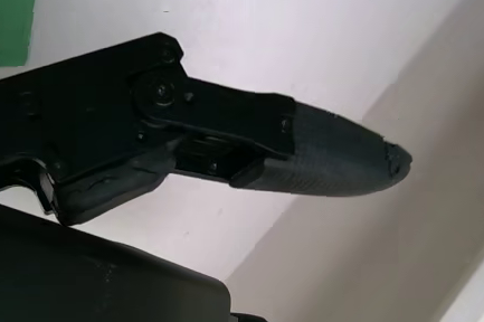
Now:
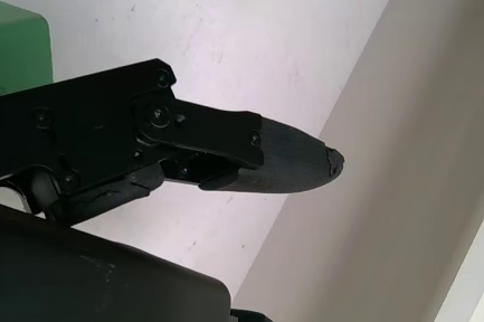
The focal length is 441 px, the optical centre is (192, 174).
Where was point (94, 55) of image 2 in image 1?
[93, 13]
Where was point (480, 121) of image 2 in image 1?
[464, 213]
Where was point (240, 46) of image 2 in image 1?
[245, 63]
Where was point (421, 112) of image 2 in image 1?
[410, 191]
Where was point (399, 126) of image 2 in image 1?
[385, 199]
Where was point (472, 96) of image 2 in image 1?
[461, 187]
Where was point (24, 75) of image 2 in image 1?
out of view
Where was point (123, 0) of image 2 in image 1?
out of view
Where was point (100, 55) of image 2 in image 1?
[99, 15]
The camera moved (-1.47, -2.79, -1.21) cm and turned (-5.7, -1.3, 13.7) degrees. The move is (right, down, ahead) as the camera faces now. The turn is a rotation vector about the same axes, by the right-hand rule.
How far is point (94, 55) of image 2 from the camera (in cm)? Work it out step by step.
In image 1: (93, 13)
Lens distortion: small
Corrected for the turn = (93, 13) rotated by (5.7, 1.3, -13.7) degrees = (58, -9)
Parallax in y = -9 - 55 = -64 px
Pixels from centre = -9 - 174 = -183 px
Depth = (focal length · move down - pixels from centre · move ahead) / parallax = (441 · (-2.79) - (-183) · (-1.21)) / (-64) = (-1230.39 - 221.43) / (-64) = -1451.82 / (-64) = 22.7 cm
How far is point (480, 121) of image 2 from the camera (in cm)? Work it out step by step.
In image 1: (464, 213)
Lens distortion: small
Corrected for the turn = (464, 213) rotated by (5.7, 1.3, -13.7) degrees = (475, 102)
Parallax in y = 102 - 121 = -19 px
Pixels from centre = 102 - 174 = -72 px
Depth = (focal length · move down - pixels from centre · move ahead) / parallax = (441 · (-2.79) - (-72) · (-1.21)) / (-19) = (-1230.39 - 87.12) / (-19) = -1317.51 / (-19) = 69.3 cm
